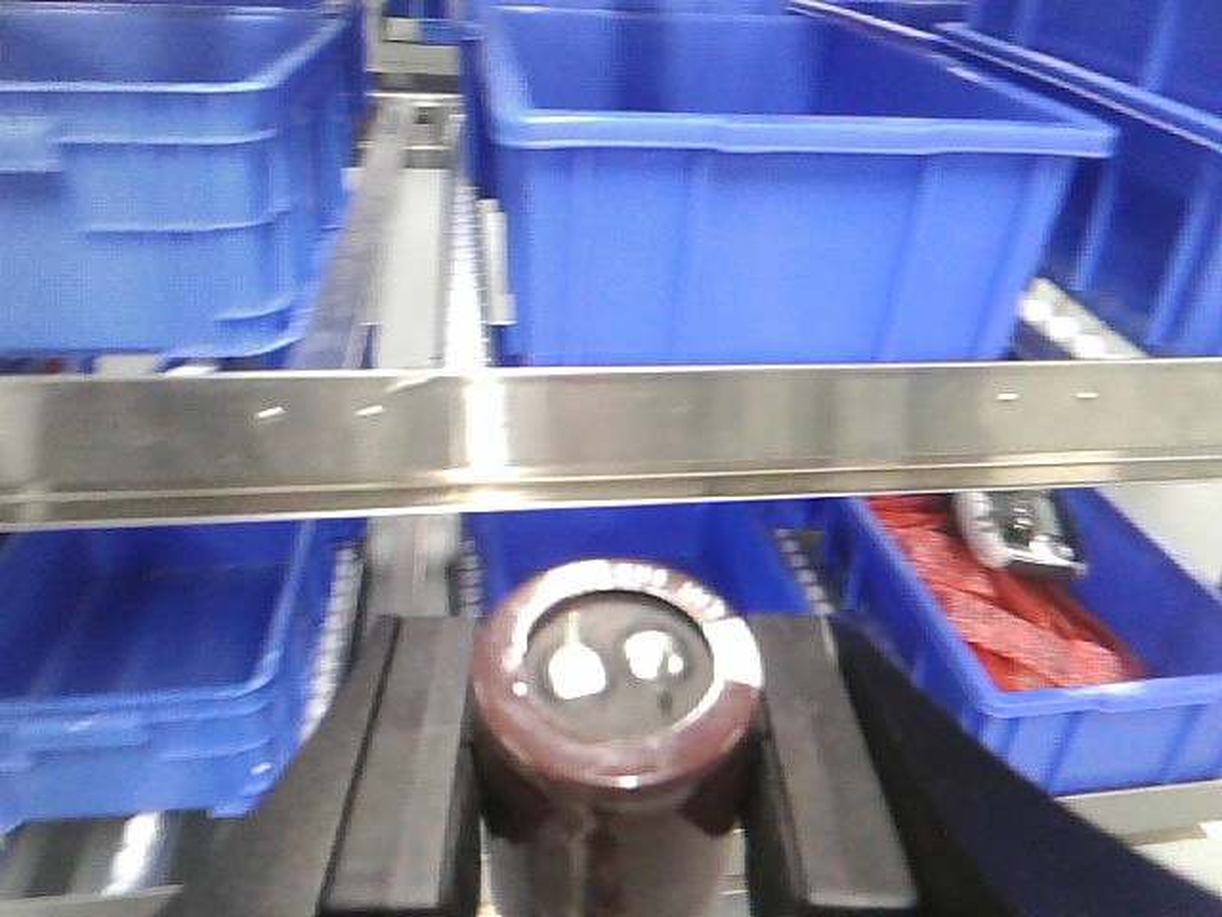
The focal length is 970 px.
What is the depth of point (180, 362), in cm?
58.8
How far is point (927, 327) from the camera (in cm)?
63.2
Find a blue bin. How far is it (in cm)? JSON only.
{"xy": [764, 213], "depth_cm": 56.2}
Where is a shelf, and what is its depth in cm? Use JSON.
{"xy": [611, 436], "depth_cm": 56.3}
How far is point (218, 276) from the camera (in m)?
0.57
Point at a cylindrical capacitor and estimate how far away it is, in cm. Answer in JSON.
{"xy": [615, 698], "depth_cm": 9.1}
